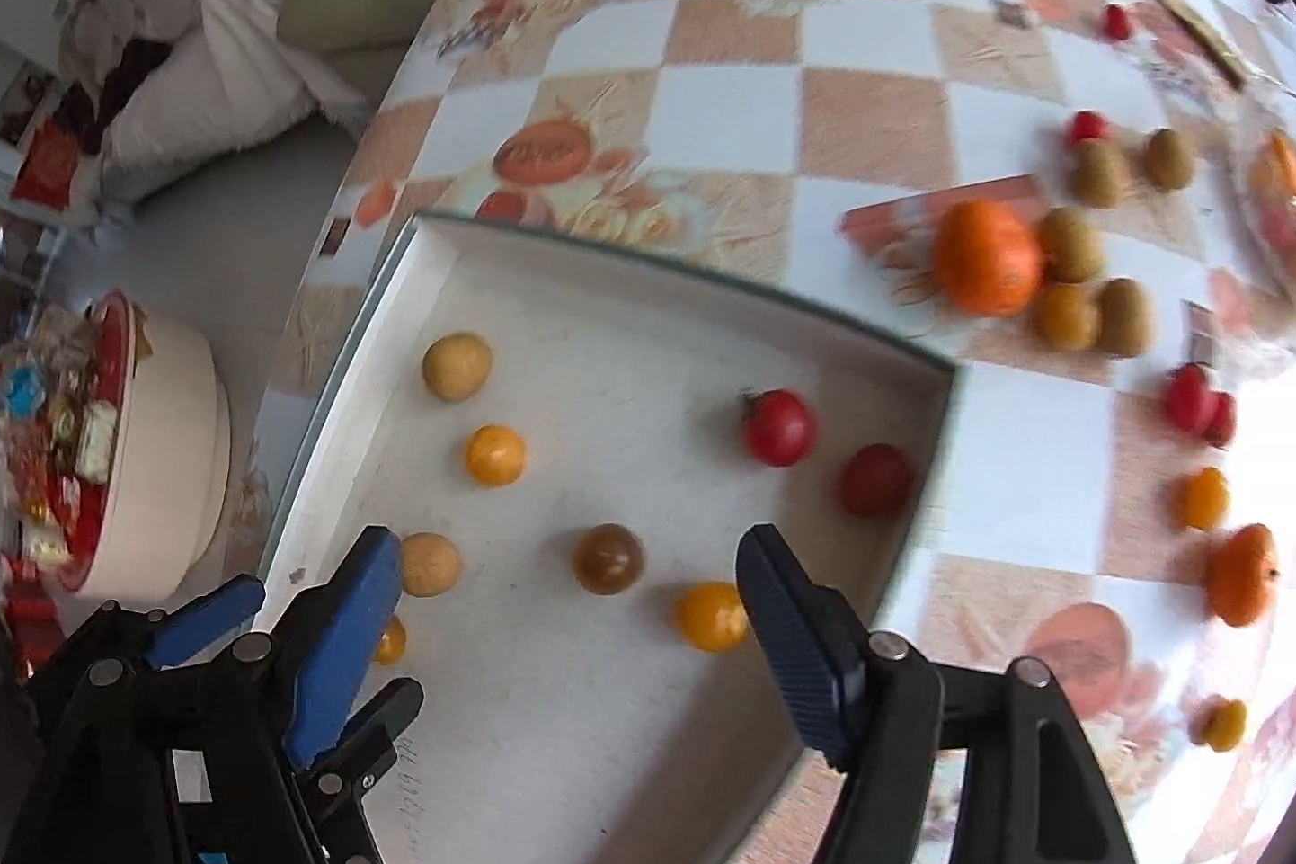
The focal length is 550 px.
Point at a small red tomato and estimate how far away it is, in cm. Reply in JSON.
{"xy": [778, 425], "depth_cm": 14.8}
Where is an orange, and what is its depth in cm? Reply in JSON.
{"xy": [988, 251], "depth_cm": 12.4}
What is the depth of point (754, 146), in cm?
19.6
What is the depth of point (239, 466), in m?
1.11
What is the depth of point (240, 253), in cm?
132.7
